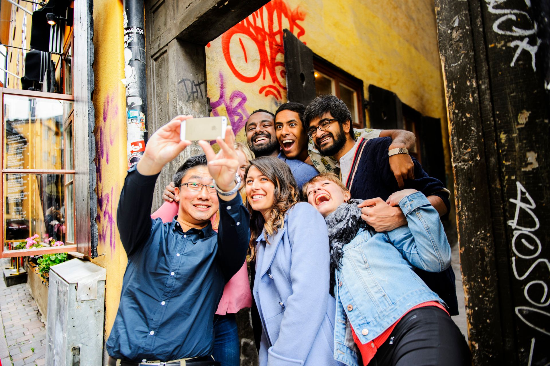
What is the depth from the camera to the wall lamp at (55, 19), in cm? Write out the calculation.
Edges: (46, 14), (65, 21)
Actual size parallel to the image plane ≈ 25.4 cm
Apparent size = √((65 - 46)² + (21 - 14)²) = 20 px
Focal length ≈ 310 px
Distance from the camera = focal length × actual size / apparent size = 310 × 25.4 / 20 = 393.7 cm
